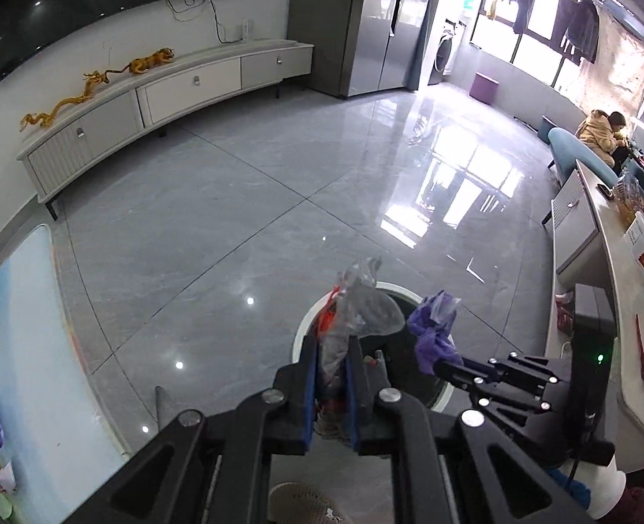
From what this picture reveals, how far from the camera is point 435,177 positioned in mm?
1164

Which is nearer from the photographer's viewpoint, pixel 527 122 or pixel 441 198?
pixel 441 198

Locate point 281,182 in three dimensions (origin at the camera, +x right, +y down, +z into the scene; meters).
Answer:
(-0.158, -0.306, 1.001)

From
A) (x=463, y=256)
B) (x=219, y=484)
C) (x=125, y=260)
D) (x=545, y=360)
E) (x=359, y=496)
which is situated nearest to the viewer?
(x=219, y=484)

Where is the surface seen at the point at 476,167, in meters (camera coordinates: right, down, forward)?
(0.886, -0.559, 1.318)

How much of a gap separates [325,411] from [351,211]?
879mm

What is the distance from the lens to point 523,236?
3.308 ft

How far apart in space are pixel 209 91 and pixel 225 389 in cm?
141.2

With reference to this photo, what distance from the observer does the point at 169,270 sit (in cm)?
71.7

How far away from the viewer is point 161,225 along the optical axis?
81.9 centimetres

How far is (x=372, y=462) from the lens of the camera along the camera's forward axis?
1.542 feet

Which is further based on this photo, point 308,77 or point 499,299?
point 308,77

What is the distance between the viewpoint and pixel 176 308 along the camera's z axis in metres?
0.650

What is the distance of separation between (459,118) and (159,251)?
2.306m

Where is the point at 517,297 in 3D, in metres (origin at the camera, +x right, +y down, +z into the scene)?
(0.706, 0.122, 0.788)

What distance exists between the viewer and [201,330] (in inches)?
24.51

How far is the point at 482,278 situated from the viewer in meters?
0.823

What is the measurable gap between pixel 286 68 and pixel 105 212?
4.465 feet

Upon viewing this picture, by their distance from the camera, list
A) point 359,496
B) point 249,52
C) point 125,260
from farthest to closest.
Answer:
1. point 249,52
2. point 125,260
3. point 359,496

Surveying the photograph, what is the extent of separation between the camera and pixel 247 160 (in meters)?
1.079

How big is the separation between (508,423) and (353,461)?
1.589 ft

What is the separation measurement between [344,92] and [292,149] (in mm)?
821

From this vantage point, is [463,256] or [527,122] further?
[527,122]
